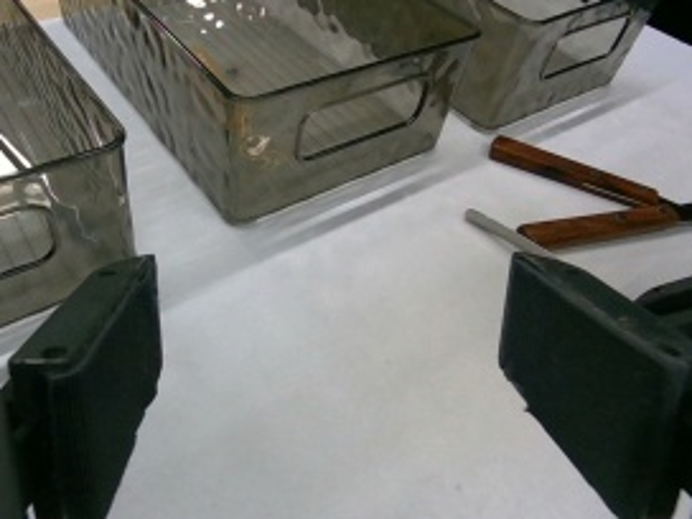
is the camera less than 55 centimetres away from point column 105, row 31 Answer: Yes
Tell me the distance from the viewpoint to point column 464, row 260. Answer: 29 centimetres
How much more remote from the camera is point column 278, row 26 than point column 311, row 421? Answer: 21 centimetres
